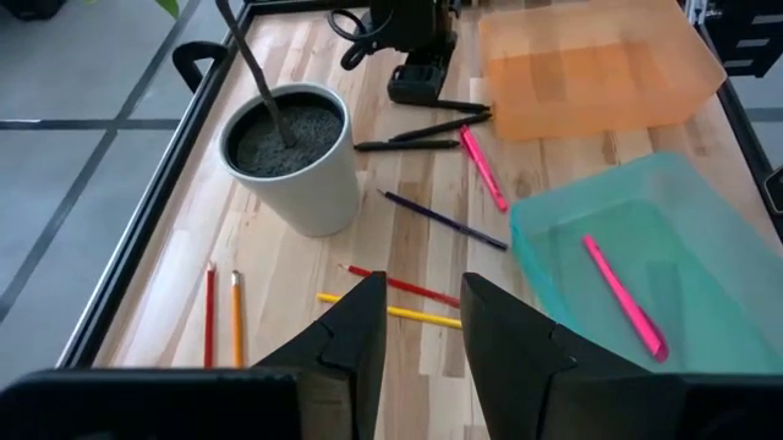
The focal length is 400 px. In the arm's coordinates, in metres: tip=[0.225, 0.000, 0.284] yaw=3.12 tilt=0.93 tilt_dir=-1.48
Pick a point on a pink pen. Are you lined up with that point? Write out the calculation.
Pink pen: at (649, 331)
Going straight down, the gripper lands at: (454, 421)
Error right in the image ~ 0.187 m
Error up in the image ~ 0.071 m
Image right, in the arm's axes = (cos(yaw), sin(yaw)) = (cos(3.12), sin(3.12)) = (-1.000, 0.022)
Image up, in the arm's axes = (-sin(yaw), cos(yaw)) = (-0.022, -1.000)
Move = error right * image right + error up * image up = 0.187 * (-1.000, 0.022) + 0.071 * (-0.022, -1.000) = (-0.189, -0.067) m
New position = tip + move = (0.225, 0.000) + (-0.189, -0.067) = (0.036, -0.067) m
Distance to move = sqrt((-0.189)**2 + (-0.067)**2) = 0.201 m
Lined up (within 0.02 m)? 0.201 >= 0.02, so no
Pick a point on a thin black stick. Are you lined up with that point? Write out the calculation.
Thin black stick: at (237, 37)
Going straight down, the gripper lands at: (454, 421)
Error right in the image ~ -0.145 m
Error up in the image ~ 0.251 m
Image right, in the arm's axes = (cos(yaw), sin(yaw)) = (cos(3.12), sin(3.12)) = (-1.000, 0.022)
Image up, in the arm's axes = (-sin(yaw), cos(yaw)) = (-0.022, -1.000)
Move = error right * image right + error up * image up = -0.145 * (-1.000, 0.022) + 0.251 * (-0.022, -1.000) = (0.139, -0.254) m
New position = tip + move = (0.225, 0.000) + (0.139, -0.254) = (0.364, -0.254) m
Distance to move = sqrt(0.139**2 + (-0.254)**2) = 0.290 m
Lined up (within 0.02 m)? 0.290 >= 0.02, so no
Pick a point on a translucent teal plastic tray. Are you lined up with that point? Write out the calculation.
Translucent teal plastic tray: at (694, 263)
Going straight down, the gripper lands at: (454, 421)
Error right in the image ~ 0.256 m
Error up in the image ~ 0.142 m
Image right, in the arm's axes = (cos(yaw), sin(yaw)) = (cos(3.12), sin(3.12)) = (-1.000, 0.022)
Image up, in the arm's axes = (-sin(yaw), cos(yaw)) = (-0.022, -1.000)
Move = error right * image right + error up * image up = 0.256 * (-1.000, 0.022) + 0.142 * (-0.022, -1.000) = (-0.259, -0.136) m
New position = tip + move = (0.225, 0.000) + (-0.259, -0.136) = (-0.034, -0.136) m
Distance to move = sqrt((-0.259)**2 + (-0.136)**2) = 0.293 m
Lined up (within 0.02 m)? 0.293 >= 0.02, so no
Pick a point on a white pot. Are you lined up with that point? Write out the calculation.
White pot: at (311, 196)
Going straight down, the gripper lands at: (454, 421)
Error right in the image ~ -0.123 m
Error up in the image ~ 0.192 m
Image right, in the arm's axes = (cos(yaw), sin(yaw)) = (cos(3.12), sin(3.12)) = (-1.000, 0.022)
Image up, in the arm's axes = (-sin(yaw), cos(yaw)) = (-0.022, -1.000)
Move = error right * image right + error up * image up = -0.123 * (-1.000, 0.022) + 0.192 * (-0.022, -1.000) = (0.119, -0.195) m
New position = tip + move = (0.225, 0.000) + (0.119, -0.195) = (0.344, -0.195) m
Distance to move = sqrt(0.119**2 + (-0.195)**2) = 0.228 m
Lined up (within 0.02 m)? 0.228 >= 0.02, so no
